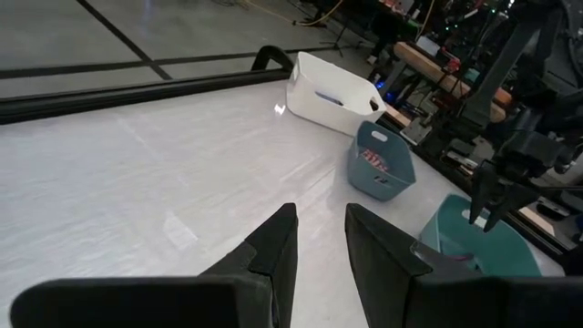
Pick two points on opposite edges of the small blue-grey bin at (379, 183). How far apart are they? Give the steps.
Actual size ≈ 12.2 cm
Edges: (351, 148), (414, 180)
Size in the image = √((414 − 351)² + (180 − 148)²) = 71 px
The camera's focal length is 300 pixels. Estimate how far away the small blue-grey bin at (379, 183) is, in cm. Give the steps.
Depth = focal length × actual size / size in the image = 300 × 12.2 / 71 = 51.5 cm
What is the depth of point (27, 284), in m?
0.23
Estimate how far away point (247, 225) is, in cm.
35.7
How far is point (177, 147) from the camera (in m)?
0.40
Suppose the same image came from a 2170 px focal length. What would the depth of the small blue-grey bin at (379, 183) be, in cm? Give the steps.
Depth = focal length × actual size / size in the image = 2170 × 12.2 / 71 = 372.9 cm
